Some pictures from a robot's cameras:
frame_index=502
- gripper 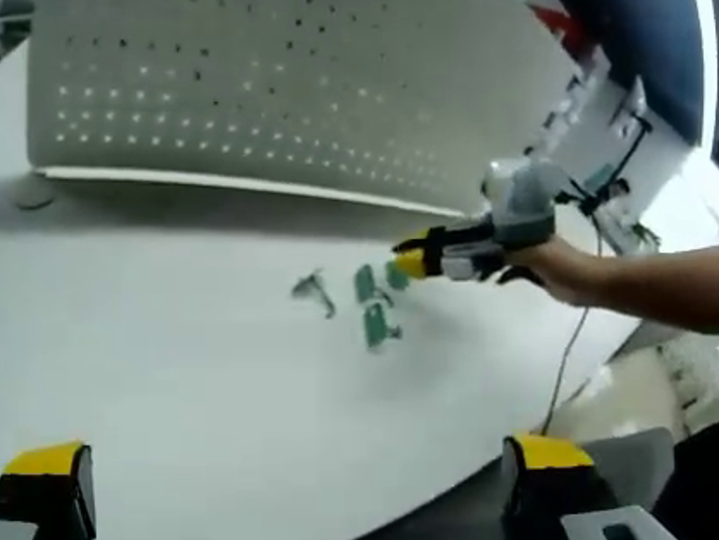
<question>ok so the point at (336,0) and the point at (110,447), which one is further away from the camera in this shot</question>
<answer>point at (336,0)</answer>
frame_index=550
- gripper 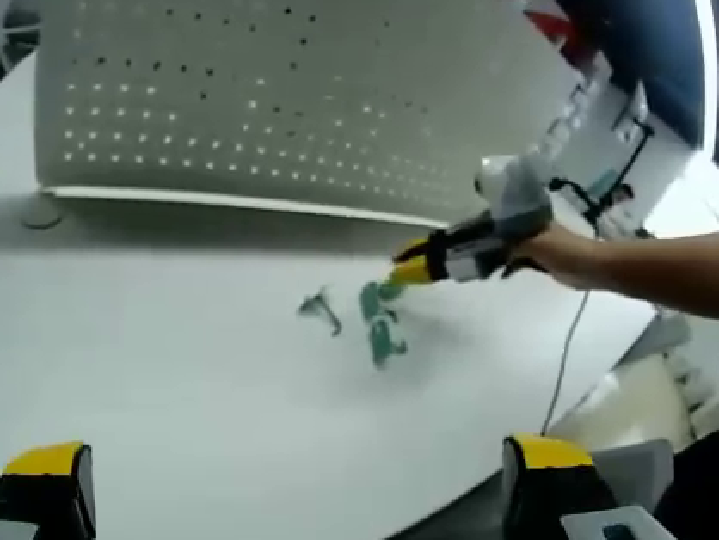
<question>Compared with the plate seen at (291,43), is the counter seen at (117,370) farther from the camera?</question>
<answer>No.</answer>
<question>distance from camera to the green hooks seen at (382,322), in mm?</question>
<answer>358</answer>
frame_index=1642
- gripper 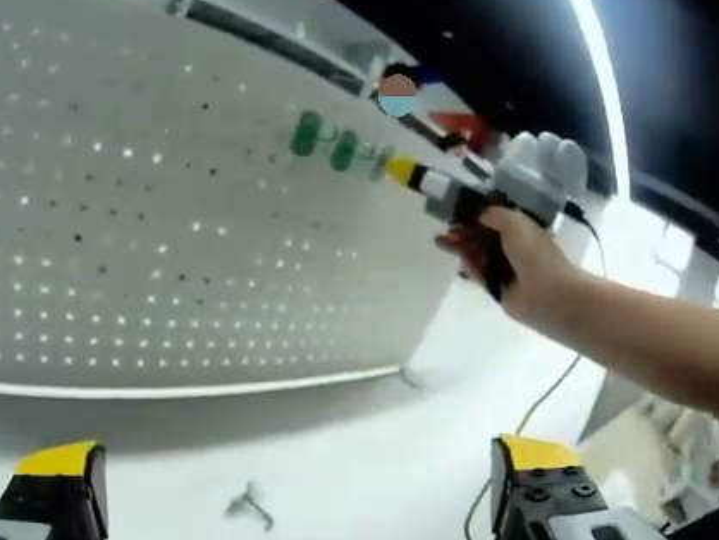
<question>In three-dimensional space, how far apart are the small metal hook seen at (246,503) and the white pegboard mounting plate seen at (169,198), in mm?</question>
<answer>285</answer>
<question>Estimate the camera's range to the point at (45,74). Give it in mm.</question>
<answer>158</answer>
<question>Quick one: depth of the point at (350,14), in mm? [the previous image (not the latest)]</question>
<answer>295</answer>
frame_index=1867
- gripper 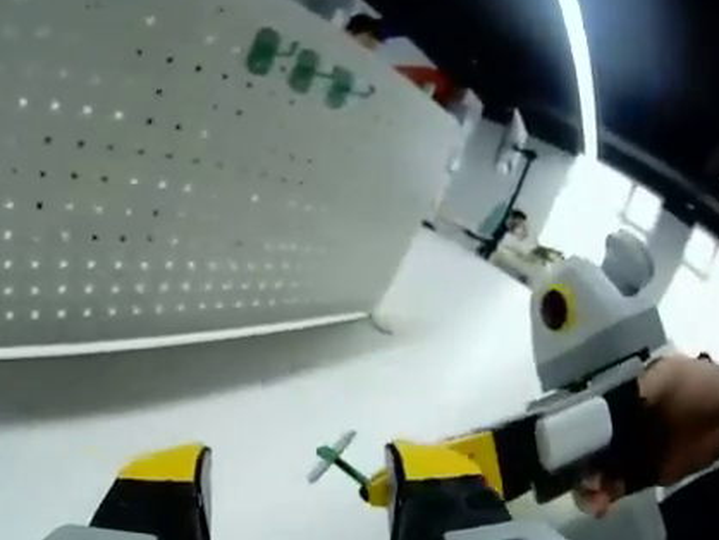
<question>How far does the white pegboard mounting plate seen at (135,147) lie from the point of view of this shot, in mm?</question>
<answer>232</answer>
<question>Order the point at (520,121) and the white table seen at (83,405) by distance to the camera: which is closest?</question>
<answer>white table seen at (83,405)</answer>
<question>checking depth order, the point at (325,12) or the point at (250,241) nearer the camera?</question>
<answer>point at (250,241)</answer>
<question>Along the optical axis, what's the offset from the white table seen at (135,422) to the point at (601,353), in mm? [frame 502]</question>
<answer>440</answer>
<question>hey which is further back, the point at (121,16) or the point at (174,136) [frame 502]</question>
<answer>point at (174,136)</answer>
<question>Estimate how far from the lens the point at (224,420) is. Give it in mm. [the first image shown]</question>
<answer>222</answer>
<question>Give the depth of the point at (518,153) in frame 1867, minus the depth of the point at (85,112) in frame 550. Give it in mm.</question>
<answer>1843</answer>
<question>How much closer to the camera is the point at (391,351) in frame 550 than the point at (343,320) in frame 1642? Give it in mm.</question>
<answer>136</answer>
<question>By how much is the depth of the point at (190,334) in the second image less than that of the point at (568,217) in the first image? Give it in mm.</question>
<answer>1129</answer>
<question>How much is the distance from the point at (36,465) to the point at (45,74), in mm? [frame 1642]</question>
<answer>256</answer>
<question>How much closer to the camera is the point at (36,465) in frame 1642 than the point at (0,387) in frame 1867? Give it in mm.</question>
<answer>123</answer>
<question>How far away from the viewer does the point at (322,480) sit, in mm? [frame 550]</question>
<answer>234</answer>
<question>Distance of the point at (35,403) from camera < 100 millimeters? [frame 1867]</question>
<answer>No.</answer>
